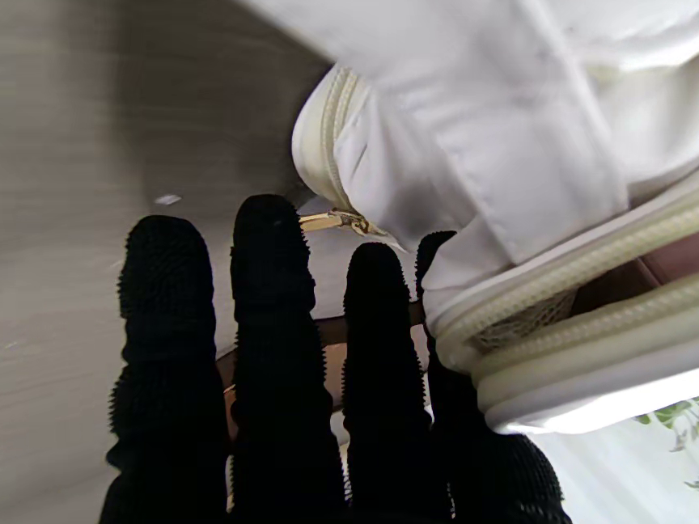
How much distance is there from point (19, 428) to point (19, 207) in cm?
10.9

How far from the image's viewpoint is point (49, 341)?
13.7cm

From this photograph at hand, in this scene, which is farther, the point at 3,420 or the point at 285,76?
the point at 3,420

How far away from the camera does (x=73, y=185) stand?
10.2 cm

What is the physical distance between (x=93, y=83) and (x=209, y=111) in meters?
0.024

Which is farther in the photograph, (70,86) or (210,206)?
(210,206)

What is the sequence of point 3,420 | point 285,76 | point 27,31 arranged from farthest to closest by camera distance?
point 3,420, point 285,76, point 27,31

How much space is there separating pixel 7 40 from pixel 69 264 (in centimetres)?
5.9

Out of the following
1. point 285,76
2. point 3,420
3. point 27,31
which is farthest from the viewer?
point 3,420

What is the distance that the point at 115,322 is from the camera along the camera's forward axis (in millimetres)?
146

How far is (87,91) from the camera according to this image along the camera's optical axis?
8.8 cm

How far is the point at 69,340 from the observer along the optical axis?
0.462ft

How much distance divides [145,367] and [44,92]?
5.5 centimetres

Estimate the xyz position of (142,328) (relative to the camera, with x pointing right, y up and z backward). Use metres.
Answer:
(-0.040, -0.013, -0.087)

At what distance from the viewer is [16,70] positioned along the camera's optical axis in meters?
0.080

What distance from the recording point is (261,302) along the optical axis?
0.095 metres

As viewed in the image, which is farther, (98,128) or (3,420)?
(3,420)

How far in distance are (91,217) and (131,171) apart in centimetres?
1.7

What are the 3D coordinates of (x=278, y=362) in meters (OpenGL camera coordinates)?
(-0.014, -0.020, -0.090)

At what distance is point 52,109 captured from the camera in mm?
87

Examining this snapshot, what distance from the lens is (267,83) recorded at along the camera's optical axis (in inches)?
4.20

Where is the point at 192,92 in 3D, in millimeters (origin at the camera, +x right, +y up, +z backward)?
(-35, 38, -99)

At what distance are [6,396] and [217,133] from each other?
11.6cm
